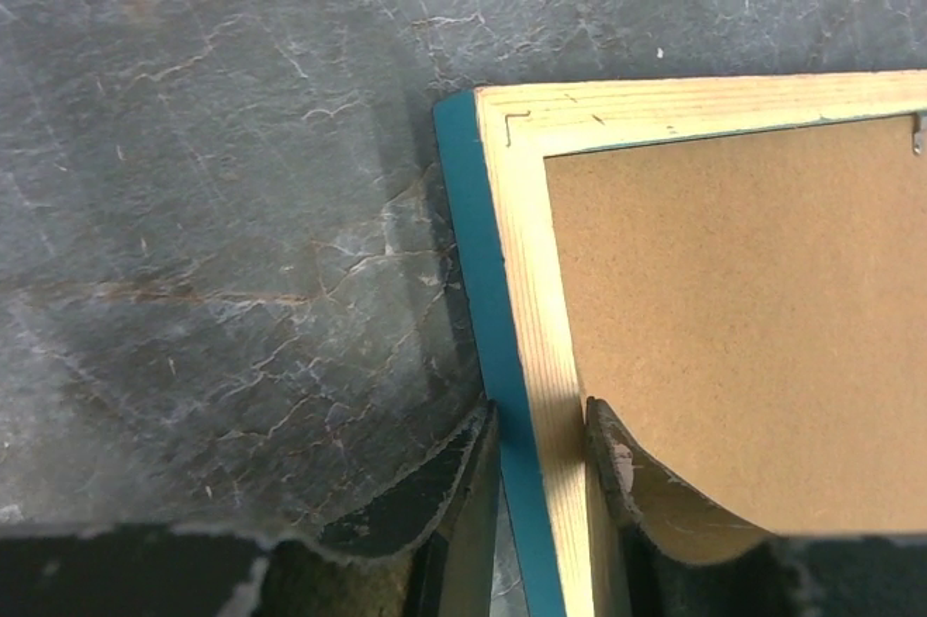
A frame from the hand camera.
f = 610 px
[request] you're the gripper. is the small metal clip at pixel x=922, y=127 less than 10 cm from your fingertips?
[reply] nope
